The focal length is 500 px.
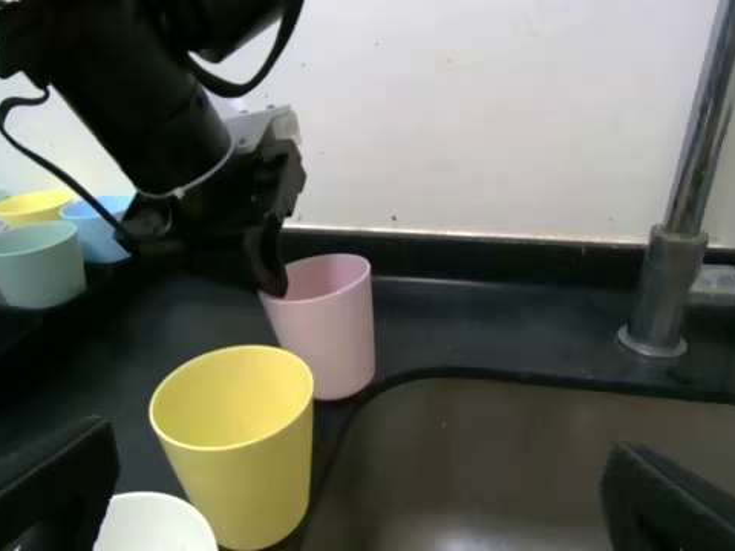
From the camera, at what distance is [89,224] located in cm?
46.3

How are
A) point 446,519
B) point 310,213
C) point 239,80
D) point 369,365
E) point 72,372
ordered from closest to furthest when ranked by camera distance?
1. point 446,519
2. point 369,365
3. point 72,372
4. point 239,80
5. point 310,213

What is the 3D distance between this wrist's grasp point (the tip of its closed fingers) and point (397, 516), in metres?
0.20

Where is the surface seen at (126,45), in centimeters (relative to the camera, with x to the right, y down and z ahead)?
(-10.0, -9.6, 20.7)

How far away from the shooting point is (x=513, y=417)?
0.33 meters

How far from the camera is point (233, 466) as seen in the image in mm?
215

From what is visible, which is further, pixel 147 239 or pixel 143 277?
pixel 143 277

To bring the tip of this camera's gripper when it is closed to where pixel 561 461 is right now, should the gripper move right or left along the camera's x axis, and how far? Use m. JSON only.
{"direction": "right", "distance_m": 0.118}

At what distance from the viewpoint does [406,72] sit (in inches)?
17.57

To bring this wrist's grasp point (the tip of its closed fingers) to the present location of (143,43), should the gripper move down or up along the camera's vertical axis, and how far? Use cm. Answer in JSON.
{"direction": "up", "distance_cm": 13.4}

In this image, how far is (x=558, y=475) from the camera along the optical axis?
294 millimetres

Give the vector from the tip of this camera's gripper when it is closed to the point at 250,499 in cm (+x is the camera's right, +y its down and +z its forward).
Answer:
(-5.2, 6.8, 13.0)

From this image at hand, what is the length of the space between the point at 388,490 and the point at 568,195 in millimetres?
320

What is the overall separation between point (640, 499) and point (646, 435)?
0.904ft

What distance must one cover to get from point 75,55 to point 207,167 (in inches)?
2.90

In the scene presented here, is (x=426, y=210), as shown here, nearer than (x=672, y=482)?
No

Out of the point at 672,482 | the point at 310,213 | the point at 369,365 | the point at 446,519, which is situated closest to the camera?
the point at 672,482

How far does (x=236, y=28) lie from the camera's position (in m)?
0.24

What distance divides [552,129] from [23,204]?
21.31 inches

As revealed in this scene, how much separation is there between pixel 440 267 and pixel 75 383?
33.2 cm

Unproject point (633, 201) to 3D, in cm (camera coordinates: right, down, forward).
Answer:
(24.1, -6.7, 45.7)

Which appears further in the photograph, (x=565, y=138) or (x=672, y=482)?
(x=565, y=138)

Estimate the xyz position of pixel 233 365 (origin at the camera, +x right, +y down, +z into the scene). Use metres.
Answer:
(-0.073, 0.049, 0.272)

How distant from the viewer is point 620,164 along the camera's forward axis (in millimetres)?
446

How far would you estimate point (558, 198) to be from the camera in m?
0.47

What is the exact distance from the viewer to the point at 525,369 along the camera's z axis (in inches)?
14.64

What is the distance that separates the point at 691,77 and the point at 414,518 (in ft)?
1.31
